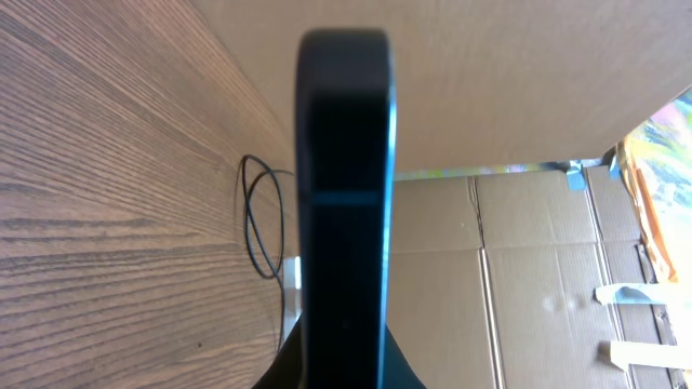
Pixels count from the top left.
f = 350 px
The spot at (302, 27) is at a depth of 45.0 cm.
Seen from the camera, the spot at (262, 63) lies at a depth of 51.3 cm.
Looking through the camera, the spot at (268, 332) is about 53.6 cm away.
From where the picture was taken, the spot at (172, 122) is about 34.0 cm away.
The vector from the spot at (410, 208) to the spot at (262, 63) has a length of 64.9 cm.
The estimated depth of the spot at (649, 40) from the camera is 50.3 cm.
